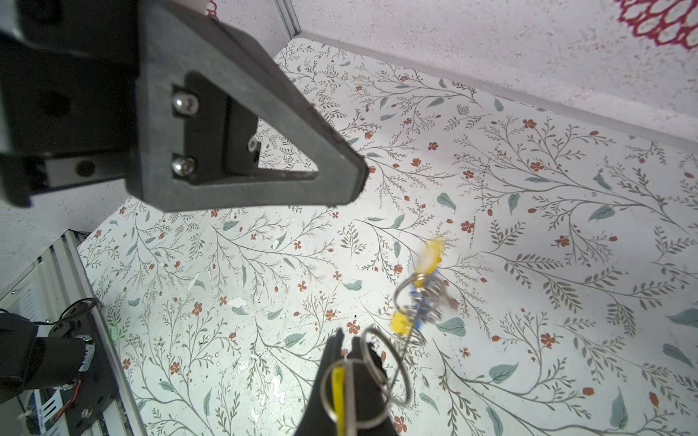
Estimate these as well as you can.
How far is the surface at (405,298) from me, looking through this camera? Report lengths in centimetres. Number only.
31.9

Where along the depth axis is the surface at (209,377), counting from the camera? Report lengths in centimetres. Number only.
33.7

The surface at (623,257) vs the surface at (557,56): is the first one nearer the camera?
yes

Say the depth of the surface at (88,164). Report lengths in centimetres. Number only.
8.4

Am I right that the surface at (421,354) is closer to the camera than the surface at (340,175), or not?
no

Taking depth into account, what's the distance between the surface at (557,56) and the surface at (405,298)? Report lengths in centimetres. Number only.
41.3

